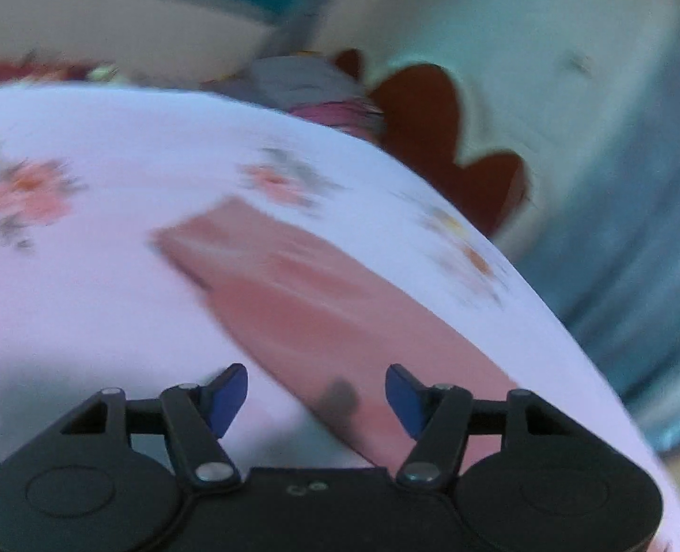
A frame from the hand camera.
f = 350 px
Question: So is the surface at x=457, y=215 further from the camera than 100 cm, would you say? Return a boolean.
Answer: False

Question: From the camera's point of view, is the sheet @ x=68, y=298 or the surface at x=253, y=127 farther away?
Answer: The surface at x=253, y=127

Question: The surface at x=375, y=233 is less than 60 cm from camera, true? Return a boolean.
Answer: True

